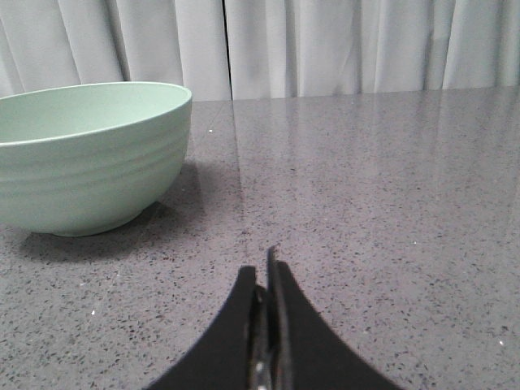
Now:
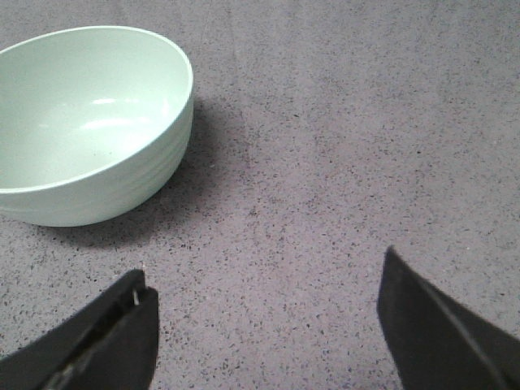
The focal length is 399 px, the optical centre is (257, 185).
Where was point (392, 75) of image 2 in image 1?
[384, 144]
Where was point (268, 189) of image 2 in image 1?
[263, 216]
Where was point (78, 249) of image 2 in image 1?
[48, 263]
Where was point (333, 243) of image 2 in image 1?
[334, 253]
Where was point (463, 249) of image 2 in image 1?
[482, 254]
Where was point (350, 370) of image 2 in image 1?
hidden
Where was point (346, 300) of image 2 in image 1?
[352, 298]
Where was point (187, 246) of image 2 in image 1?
[170, 259]
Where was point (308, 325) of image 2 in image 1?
hidden
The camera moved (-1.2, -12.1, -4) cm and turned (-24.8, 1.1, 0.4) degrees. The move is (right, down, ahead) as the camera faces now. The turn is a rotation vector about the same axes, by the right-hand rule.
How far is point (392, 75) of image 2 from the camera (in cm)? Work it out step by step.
Match in image 1: (384, 144)
Lens distortion: small
With the camera's turn undone = (384, 144) rotated by (24.8, -1.1, -0.4) degrees = (394, -52)
Shift in y = -52 − 75 = -127 px
Pixels from centre = -52 − 185 = -237 px
Depth = (focal length × move down − pixels from centre × move ahead) / shift = (399 × (-12.1) − (-237) × (-4)) / (-127) = (-4827.9 − 948) / (-127) = -5775.9 / (-127) = 45.5 cm
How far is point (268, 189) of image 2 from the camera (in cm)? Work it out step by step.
Match in image 1: (263, 216)
Lens distortion: small
With the camera's turn undone = (263, 216) rotated by (24.8, -1.1, -0.4) degrees = (255, 37)
Shift in y = 37 − 189 = -152 px
Pixels from centre = 37 − 185 = -148 px
Depth = (focal length × move down − pixels from centre × move ahead) / shift = (399 × (-12.1) − (-148) × (-4)) / (-152) = (-4827.9 − 592) / (-152) = -5419.9 / (-152) = 35.7 cm
